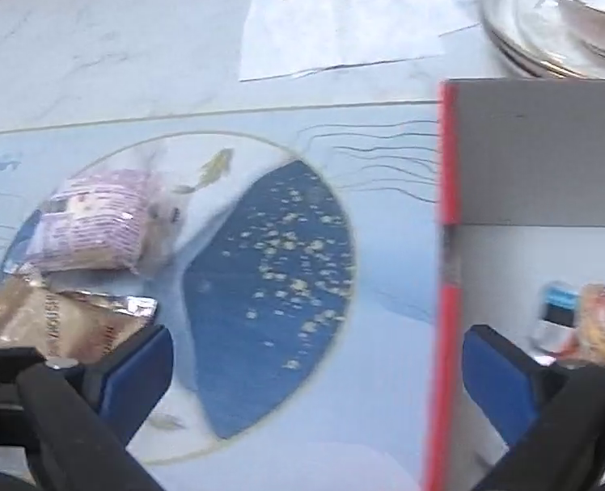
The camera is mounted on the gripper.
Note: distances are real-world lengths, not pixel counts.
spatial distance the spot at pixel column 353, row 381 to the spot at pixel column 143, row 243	15.1 centimeters
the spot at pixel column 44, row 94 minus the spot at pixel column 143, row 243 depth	15.5 centimeters
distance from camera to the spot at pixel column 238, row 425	30.0 centimeters
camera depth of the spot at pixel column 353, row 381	30.6 centimeters
